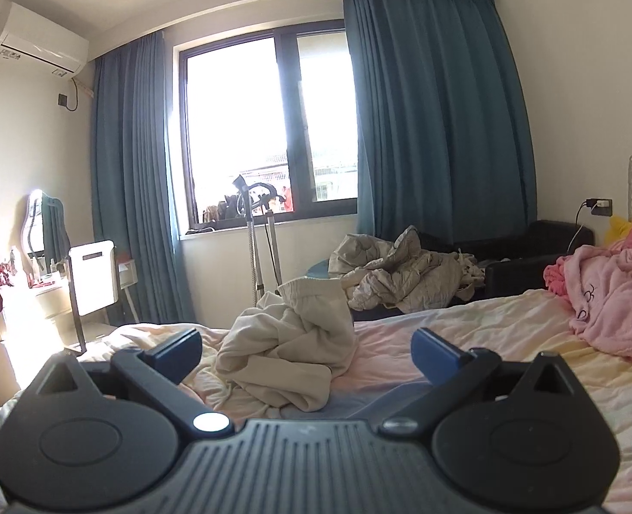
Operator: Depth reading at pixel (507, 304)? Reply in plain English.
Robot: Relative to the camera, pixel (507, 304) sits at a depth of 0.80 meters.
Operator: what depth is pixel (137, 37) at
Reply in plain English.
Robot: The camera sees pixel (137, 37) at a depth of 1.66 meters.
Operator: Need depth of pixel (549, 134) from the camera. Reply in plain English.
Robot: Looking through the camera, pixel (549, 134) is about 1.50 meters away.
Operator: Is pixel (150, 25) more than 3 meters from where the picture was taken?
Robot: no
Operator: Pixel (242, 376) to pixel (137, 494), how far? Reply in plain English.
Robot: The distance separating pixel (242, 376) and pixel (137, 494) is roughly 0.58 meters.
